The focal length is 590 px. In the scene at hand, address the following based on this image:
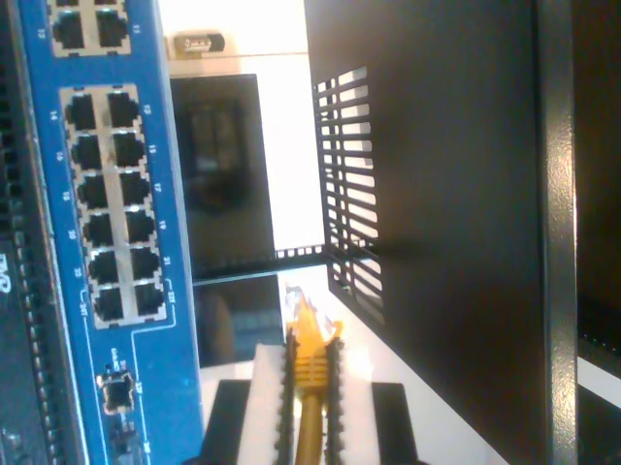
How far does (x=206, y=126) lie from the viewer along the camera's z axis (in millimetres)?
925

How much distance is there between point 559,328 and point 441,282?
0.356ft

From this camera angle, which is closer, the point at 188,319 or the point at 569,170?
the point at 188,319

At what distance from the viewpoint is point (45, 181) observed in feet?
0.679

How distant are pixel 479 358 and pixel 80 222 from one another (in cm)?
22.1

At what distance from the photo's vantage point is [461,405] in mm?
355

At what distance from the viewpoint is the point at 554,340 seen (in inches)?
10.43

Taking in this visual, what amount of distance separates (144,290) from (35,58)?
8.8cm

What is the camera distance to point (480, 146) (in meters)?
0.301

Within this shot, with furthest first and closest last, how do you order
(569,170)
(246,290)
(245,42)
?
1. (246,290)
2. (245,42)
3. (569,170)

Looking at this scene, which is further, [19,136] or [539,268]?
[539,268]

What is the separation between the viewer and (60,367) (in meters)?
0.208

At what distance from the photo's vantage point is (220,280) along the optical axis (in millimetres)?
975

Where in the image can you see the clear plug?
(302,311)

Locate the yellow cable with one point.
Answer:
(308, 387)

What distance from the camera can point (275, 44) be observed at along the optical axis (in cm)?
89.0

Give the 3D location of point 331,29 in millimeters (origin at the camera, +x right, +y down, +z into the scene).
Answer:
(13, -189, 559)

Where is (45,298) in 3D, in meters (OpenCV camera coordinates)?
(-0.093, 0.024, 0.203)

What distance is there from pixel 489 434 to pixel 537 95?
0.183 m
